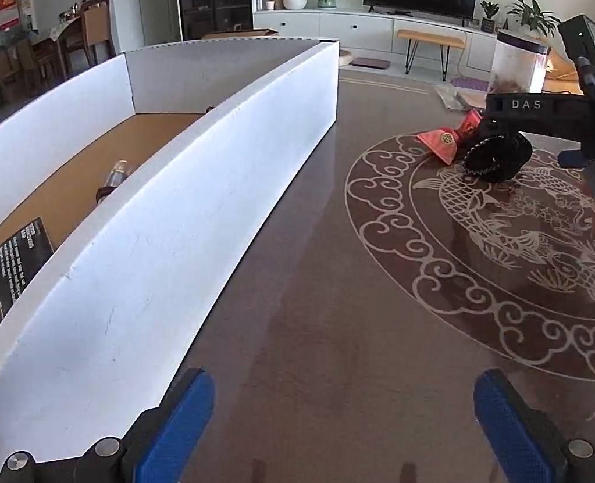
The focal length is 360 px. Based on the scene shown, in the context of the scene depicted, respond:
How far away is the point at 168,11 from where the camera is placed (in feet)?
11.782

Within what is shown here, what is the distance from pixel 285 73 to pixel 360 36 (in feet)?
8.758

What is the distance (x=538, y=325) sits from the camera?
185 millimetres

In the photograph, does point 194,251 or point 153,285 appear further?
point 194,251

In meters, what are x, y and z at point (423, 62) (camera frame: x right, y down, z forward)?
(0.881, -1.352, 2.301)

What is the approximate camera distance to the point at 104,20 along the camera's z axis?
298.3cm

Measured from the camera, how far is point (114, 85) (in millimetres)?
404

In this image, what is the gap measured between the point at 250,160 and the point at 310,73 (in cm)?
11.8

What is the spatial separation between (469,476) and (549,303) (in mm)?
136

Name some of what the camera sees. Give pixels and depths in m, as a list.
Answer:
- white box (129, 274): 0.131 m

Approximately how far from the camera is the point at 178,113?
43.6cm

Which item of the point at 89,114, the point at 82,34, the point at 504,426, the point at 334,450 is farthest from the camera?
the point at 82,34

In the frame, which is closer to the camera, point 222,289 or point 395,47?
point 222,289

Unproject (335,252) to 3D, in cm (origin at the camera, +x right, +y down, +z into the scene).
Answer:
(2.6, 0.7, 24.0)

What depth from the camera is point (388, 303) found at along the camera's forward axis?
206mm

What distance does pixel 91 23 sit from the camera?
2853 millimetres

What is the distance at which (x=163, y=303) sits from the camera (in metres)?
0.158

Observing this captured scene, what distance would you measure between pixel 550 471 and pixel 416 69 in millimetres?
2736
